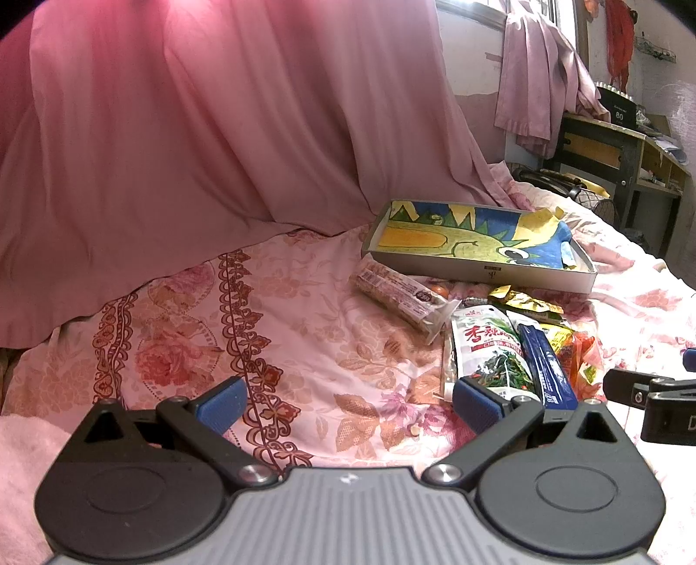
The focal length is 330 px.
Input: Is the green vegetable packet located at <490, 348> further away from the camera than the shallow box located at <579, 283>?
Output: No
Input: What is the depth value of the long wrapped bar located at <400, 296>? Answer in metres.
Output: 0.36
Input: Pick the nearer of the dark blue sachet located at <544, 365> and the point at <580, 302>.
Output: dark blue sachet located at <544, 365>
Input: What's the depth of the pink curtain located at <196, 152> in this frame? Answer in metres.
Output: 0.49
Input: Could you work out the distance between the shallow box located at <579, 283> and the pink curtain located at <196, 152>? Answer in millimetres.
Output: 664
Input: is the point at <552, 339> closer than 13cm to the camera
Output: No
